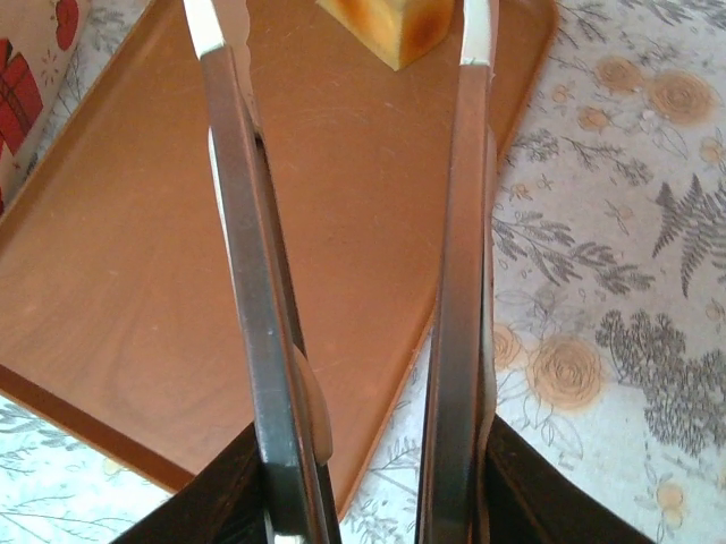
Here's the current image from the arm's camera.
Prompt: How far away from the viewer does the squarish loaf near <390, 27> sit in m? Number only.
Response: 0.262

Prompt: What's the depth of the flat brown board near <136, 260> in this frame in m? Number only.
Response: 0.271

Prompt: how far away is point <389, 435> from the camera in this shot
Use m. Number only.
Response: 0.240

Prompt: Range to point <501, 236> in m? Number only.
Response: 0.265

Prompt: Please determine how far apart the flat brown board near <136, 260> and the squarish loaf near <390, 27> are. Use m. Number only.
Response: 0.209

